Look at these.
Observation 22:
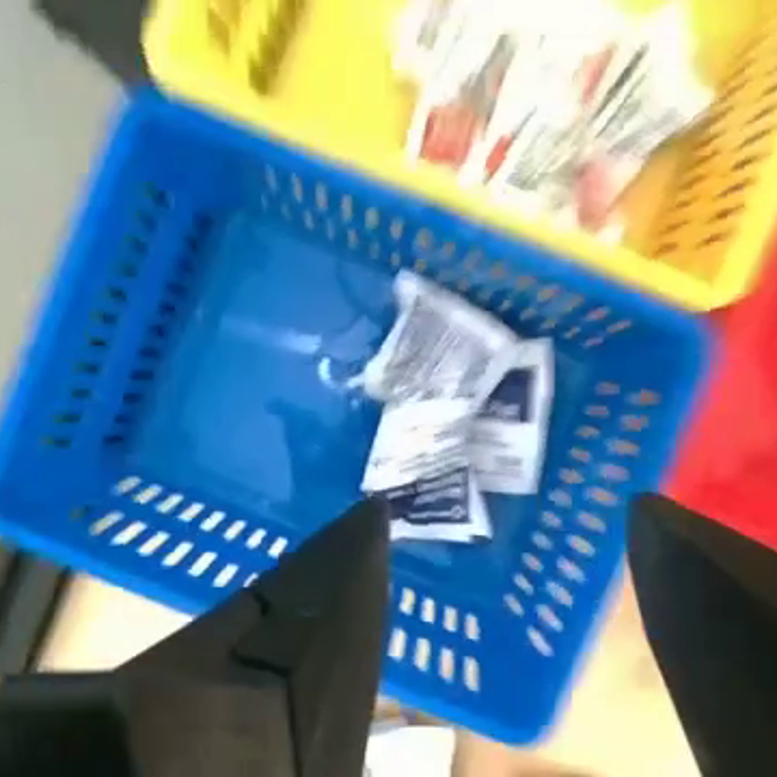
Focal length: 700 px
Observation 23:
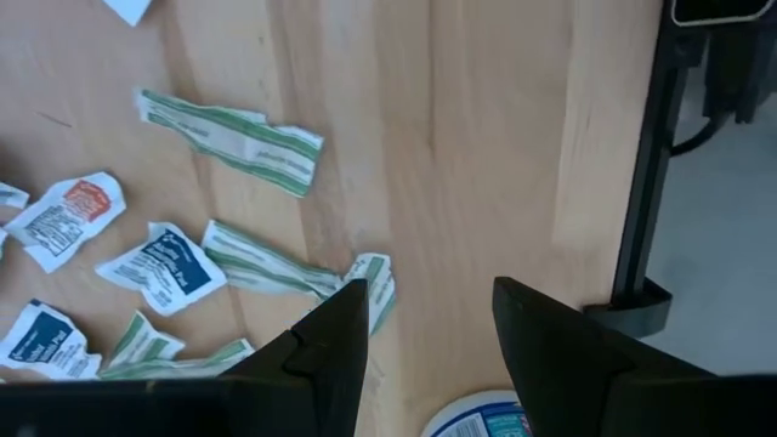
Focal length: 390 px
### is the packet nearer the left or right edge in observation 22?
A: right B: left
A

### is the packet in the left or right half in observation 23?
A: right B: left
B

